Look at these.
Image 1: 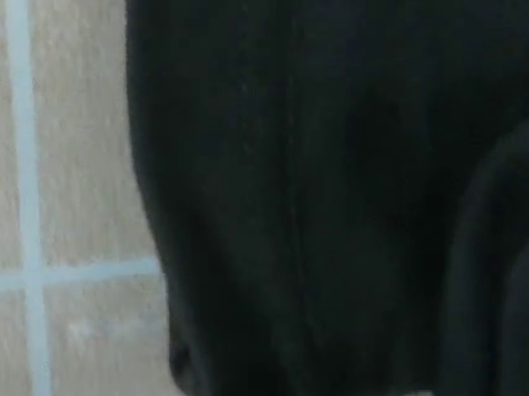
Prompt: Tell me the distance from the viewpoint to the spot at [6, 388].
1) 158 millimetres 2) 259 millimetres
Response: 1

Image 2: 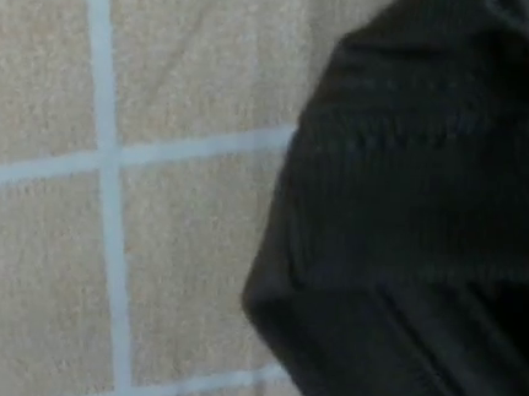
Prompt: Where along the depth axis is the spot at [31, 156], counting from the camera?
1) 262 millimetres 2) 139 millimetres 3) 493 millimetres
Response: 2

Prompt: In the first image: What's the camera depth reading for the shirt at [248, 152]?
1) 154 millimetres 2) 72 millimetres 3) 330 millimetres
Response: 1

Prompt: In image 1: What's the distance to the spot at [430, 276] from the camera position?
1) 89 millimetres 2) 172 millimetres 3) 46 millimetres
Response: 2

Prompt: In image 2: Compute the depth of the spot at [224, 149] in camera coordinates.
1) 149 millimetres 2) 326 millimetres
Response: 1

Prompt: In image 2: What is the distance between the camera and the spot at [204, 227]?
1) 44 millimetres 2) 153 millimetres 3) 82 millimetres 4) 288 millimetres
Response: 2

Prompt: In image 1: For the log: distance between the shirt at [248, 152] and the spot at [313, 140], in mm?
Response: 10 millimetres

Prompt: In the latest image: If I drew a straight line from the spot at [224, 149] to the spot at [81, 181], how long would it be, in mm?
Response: 20 millimetres

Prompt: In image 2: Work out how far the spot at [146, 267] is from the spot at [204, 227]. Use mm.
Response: 10 millimetres

